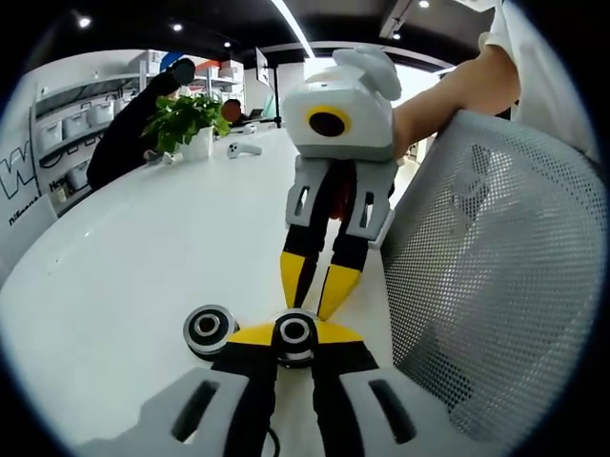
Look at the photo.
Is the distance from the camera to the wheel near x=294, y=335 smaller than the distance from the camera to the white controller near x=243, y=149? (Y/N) Y.
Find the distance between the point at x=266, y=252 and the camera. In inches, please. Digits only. 8.6
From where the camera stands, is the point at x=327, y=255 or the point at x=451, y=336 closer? point at x=451, y=336
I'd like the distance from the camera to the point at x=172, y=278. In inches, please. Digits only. 7.2
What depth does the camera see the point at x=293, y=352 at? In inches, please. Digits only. 4.3
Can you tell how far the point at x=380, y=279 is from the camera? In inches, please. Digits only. 7.1
